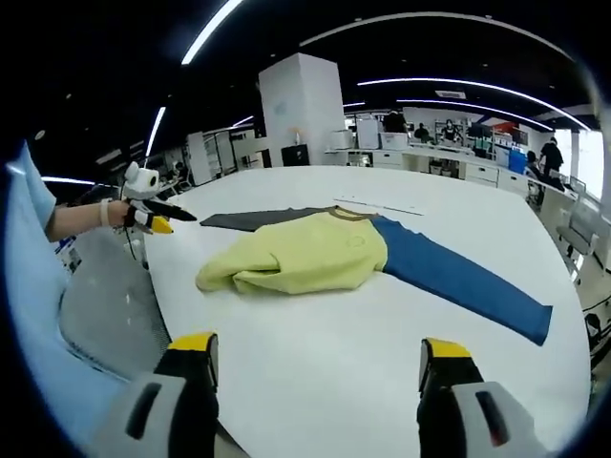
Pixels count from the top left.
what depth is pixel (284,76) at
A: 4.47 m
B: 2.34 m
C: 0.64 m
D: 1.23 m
B
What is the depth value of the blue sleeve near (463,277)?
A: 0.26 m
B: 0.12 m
A
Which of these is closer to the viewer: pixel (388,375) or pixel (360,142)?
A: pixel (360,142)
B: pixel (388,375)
B
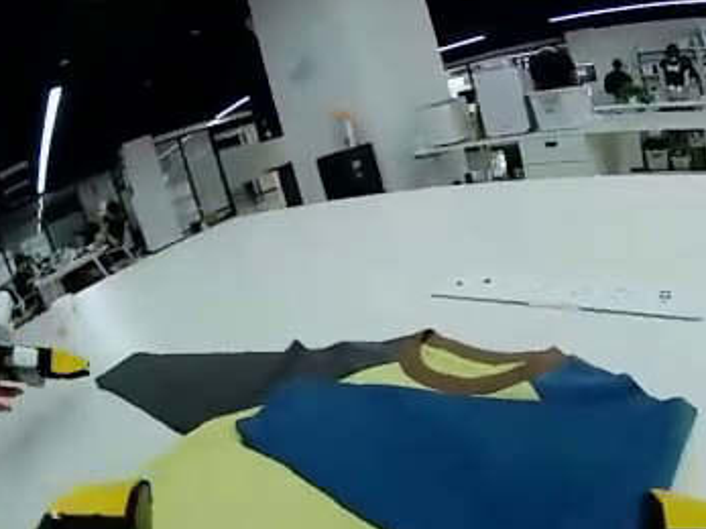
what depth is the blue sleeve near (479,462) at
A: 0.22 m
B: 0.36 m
A
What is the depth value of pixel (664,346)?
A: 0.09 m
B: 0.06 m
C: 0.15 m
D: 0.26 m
D
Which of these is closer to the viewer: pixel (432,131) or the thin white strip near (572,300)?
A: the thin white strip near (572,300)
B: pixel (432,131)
A
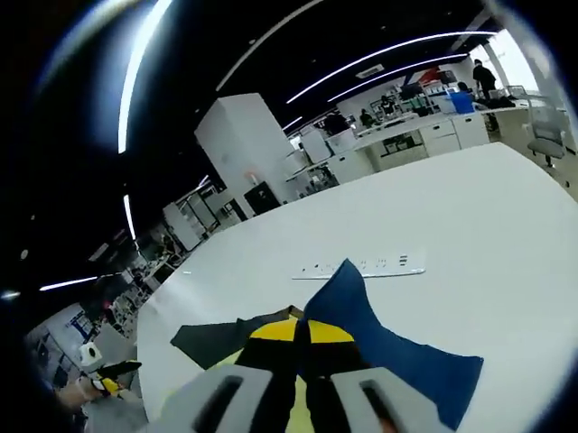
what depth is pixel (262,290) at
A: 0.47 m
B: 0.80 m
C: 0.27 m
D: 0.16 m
A
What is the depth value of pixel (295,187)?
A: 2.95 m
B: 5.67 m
A
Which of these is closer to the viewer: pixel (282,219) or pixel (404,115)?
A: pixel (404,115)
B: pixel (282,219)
B
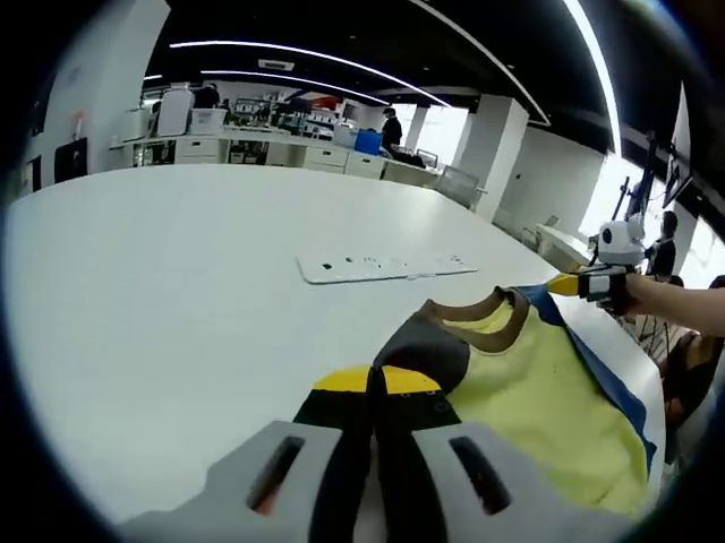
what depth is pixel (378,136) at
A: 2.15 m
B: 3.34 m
A
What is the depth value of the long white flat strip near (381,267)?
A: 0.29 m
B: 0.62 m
A
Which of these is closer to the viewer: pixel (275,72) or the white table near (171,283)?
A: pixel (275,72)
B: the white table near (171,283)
B
